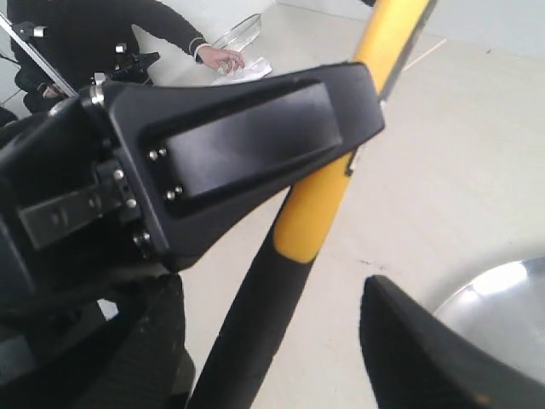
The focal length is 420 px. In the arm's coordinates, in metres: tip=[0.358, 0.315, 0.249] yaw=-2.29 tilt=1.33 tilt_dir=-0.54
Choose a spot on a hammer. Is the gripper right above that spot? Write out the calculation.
Hammer: pixel (319, 205)
Spot straight below the gripper: below the image
Offset right in the image: about 0.020 m
Offset up in the image: about 0.026 m
Image right, in the arm's axes = (cos(yaw), sin(yaw)) = (cos(-2.29), sin(-2.29)) = (-0.659, -0.752)
Image up, in the arm's axes = (-sin(yaw), cos(yaw)) = (0.752, -0.659)
Move = offset right * image right + offset up * image up = 0.020 * (-0.659, -0.752) + 0.026 * (0.752, -0.659) = (0.006, -0.032) m
New position = tip + move = (0.358, 0.315) + (0.006, -0.032) = (0.364, 0.283) m
Distance to move = sqrt(0.006^2 + (-0.032)^2) = 0.033 m
Lined up (within 0.02 m)? 0.033 >= 0.02, so no
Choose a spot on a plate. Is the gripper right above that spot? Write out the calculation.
Plate: pixel (502, 294)
Spot straight below the gripper: below the image
Offset right in the image: about 0.050 m
Offset up in the image: about 0.165 m
Image right, in the arm's axes = (cos(yaw), sin(yaw)) = (cos(-2.29), sin(-2.29)) = (-0.659, -0.752)
Image up, in the arm's axes = (-sin(yaw), cos(yaw)) = (0.752, -0.659)
Move = offset right * image right + offset up * image up = 0.050 * (-0.659, -0.752) + 0.165 * (0.752, -0.659) = (0.091, -0.146) m
New position = tip + move = (0.358, 0.315) + (0.091, -0.146) = (0.449, 0.169) m
Distance to move = sqrt(0.091^2 + (-0.146)^2) = 0.172 m
Lined up (within 0.02 m)? 0.172 >= 0.02, so no
